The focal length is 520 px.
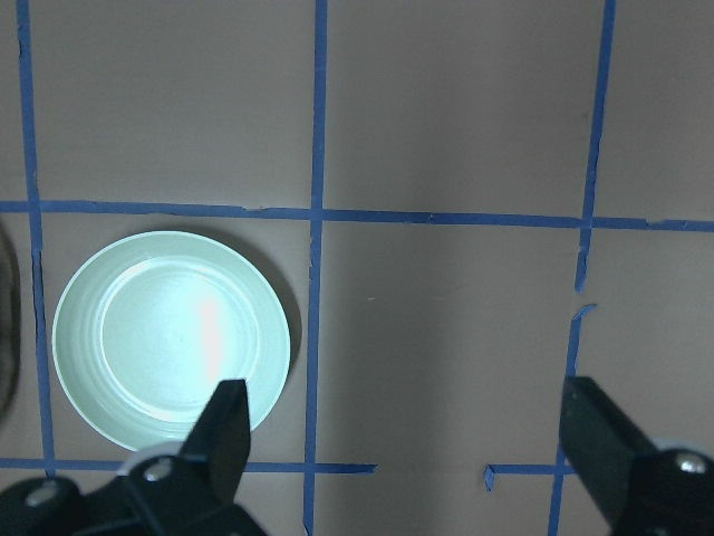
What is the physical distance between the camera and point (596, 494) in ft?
0.41

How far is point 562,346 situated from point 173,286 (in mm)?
349

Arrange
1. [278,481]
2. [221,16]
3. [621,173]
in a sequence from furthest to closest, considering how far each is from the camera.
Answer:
[278,481] → [621,173] → [221,16]

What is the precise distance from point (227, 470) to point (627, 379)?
458 mm

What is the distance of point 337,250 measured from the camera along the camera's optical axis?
0.45 metres

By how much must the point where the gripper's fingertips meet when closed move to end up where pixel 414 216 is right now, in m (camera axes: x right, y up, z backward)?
(0.030, 0.082, -0.290)

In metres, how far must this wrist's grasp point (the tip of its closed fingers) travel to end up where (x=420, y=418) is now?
0.34

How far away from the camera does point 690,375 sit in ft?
1.60

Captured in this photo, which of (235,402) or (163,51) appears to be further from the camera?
(163,51)

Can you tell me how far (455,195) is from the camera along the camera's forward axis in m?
0.45

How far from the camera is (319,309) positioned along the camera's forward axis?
45.9 cm

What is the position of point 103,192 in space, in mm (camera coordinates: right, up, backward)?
(-219, 61, -434)

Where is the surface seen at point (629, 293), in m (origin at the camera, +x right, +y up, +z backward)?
(0.238, -0.024, -0.470)

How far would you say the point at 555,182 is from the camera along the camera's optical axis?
1.476ft

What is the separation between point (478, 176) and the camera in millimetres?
446

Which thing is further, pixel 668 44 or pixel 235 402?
pixel 668 44

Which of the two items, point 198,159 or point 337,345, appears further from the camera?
point 337,345

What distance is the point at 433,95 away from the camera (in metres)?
0.43

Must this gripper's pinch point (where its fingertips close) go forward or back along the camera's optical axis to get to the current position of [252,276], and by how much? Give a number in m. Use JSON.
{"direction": "forward", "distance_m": 0.276}

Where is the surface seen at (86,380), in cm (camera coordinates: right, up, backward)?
(-23.9, -9.7, -44.5)

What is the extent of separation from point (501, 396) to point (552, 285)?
0.11 m

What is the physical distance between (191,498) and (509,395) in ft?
1.41

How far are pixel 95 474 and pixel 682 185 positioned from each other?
0.59m

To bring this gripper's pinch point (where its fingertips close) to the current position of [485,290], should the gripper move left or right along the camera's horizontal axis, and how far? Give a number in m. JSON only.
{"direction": "right", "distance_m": 0.095}

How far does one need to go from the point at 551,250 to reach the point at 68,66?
0.43m

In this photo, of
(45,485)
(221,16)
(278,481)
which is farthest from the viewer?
(278,481)

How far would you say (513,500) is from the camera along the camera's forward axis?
0.50m
